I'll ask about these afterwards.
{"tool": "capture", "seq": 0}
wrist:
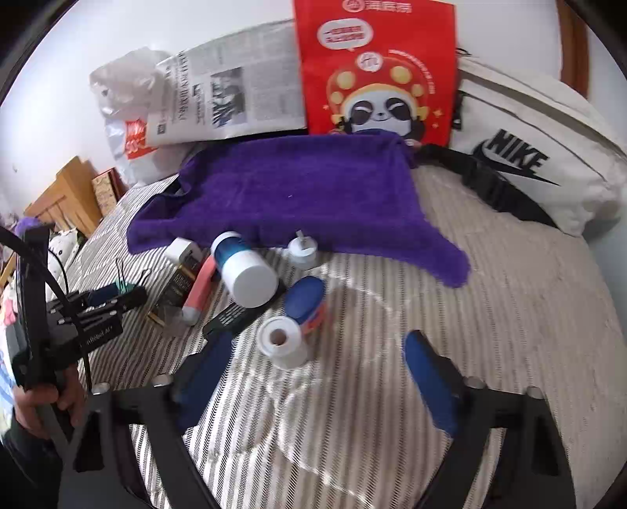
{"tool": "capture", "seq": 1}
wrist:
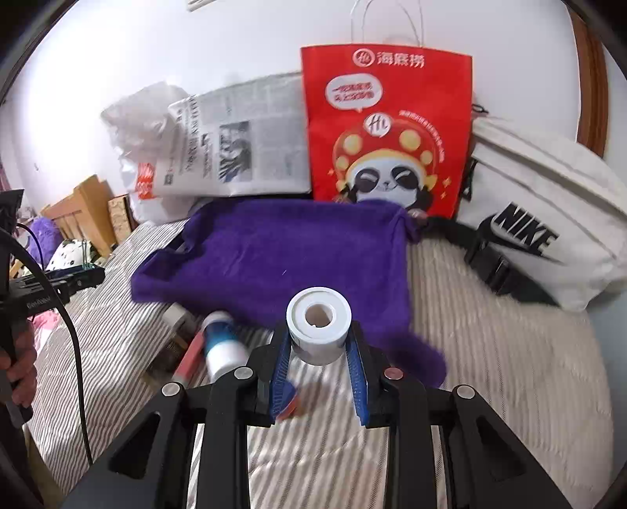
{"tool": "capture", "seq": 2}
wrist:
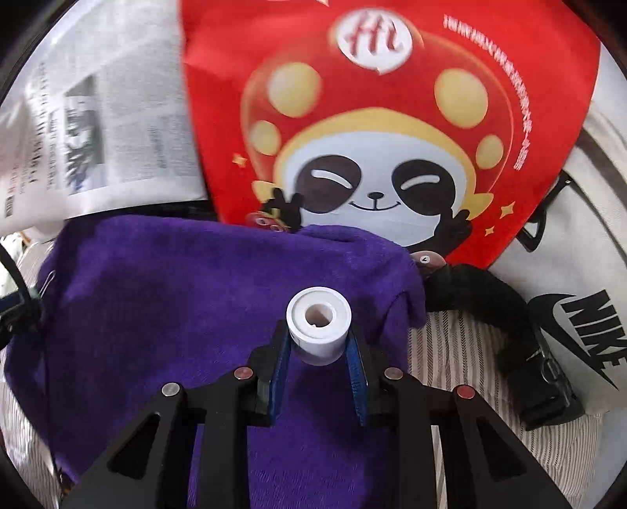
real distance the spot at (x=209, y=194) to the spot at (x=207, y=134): 0.05m.
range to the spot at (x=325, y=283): 0.15m.
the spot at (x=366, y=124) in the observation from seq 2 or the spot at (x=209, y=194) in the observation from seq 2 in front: The spot at (x=366, y=124) in the observation from seq 2.
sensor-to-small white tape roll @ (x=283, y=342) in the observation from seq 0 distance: 0.15m.
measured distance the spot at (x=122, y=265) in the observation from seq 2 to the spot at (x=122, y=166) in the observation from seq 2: 0.09m.
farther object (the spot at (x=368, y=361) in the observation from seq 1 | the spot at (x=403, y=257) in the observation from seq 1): The spot at (x=403, y=257) in the observation from seq 1.
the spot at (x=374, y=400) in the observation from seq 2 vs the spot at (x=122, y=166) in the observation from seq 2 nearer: The spot at (x=374, y=400) in the observation from seq 2.
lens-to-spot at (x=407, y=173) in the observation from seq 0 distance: 0.24m.
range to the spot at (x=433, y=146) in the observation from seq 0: 0.31m.
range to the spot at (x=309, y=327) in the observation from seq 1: 0.10m.
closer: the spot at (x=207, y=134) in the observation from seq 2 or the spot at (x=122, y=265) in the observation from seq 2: The spot at (x=207, y=134) in the observation from seq 2.
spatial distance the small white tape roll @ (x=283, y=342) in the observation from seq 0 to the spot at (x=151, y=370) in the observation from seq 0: 0.13m.
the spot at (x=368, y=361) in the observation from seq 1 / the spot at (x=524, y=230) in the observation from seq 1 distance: 0.29m.
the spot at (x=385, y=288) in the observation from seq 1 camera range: 0.26m.
